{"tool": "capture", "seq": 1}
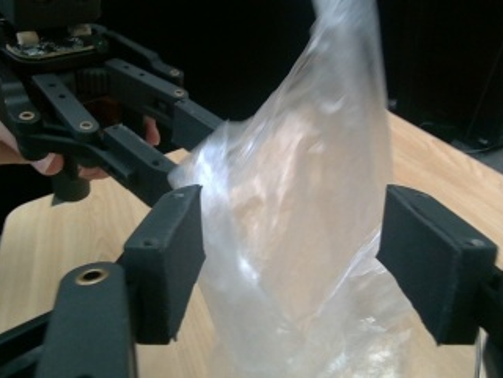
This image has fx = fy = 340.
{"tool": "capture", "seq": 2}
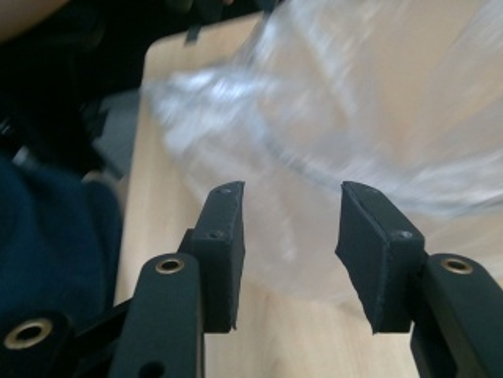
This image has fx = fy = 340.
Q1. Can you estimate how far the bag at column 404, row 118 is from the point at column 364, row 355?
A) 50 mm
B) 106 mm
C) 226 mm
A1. C

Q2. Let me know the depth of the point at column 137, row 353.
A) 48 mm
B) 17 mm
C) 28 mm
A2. A

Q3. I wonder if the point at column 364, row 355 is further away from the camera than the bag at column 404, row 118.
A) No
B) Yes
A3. A

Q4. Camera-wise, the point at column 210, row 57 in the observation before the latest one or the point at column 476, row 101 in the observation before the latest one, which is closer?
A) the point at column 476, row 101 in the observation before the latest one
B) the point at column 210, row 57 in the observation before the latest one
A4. B

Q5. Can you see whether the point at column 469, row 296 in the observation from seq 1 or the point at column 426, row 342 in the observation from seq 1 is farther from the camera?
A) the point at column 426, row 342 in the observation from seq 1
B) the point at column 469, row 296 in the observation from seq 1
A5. A

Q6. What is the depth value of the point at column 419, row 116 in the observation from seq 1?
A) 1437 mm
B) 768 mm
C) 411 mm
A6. A

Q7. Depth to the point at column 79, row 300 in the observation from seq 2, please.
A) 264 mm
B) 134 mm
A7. A

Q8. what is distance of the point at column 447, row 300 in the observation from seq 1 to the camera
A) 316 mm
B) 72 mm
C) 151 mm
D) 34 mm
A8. B

